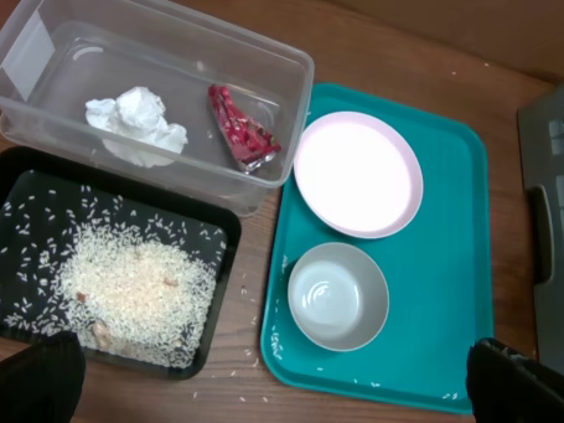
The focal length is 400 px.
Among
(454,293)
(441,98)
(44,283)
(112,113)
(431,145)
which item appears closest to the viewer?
(44,283)

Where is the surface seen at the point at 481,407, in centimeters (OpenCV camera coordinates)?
(4.5, 4.4, 9.0)

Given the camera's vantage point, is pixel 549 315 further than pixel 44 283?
Yes

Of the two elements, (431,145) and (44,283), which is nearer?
(44,283)

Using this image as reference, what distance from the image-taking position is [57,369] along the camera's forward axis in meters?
0.084

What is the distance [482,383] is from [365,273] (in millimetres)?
404

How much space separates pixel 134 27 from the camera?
19.42 inches

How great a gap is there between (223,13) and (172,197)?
31.6 centimetres

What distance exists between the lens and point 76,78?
0.499m

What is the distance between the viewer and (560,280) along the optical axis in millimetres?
542

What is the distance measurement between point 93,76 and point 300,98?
0.267 m

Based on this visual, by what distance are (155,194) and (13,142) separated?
0.170 meters

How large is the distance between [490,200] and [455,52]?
0.274 m

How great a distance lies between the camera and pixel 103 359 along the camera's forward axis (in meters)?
0.400

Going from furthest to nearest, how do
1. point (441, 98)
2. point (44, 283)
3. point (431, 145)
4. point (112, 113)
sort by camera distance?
point (441, 98) > point (431, 145) > point (112, 113) > point (44, 283)

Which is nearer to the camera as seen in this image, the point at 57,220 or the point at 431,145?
the point at 57,220

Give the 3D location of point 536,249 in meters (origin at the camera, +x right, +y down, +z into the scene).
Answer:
(0.381, 0.058, 0.604)

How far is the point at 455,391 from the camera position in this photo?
496mm

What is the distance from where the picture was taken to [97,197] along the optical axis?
0.460 meters

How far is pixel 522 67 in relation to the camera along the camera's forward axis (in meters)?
0.721

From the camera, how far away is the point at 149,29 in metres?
0.490

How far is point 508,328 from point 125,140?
21.22 inches

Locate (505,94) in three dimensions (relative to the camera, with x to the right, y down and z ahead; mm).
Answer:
(387, -202, 699)
